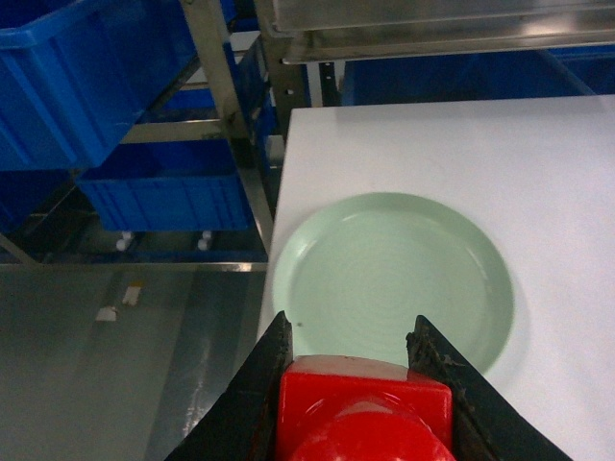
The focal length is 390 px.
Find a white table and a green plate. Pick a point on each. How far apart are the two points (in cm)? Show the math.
White table: pixel (557, 173), depth: about 37.2 cm
Green plate: pixel (394, 279), depth: about 31.2 cm
Difference in the image plane: about 19.8 cm
Depth difference = 37.2 - 31.2 = 6.0 cm
Distance = sqrt(difference in the image plane^2 + depth difference^2) = sqrt(19.8^2 + 6.0^2) = 20.7 cm
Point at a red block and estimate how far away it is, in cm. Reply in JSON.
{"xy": [364, 418], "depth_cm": 6.0}
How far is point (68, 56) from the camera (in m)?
0.431
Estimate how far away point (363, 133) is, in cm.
43.6
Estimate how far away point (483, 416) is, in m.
0.067
